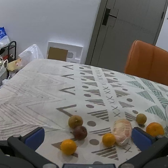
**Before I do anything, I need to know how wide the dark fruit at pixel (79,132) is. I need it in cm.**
2.5 cm

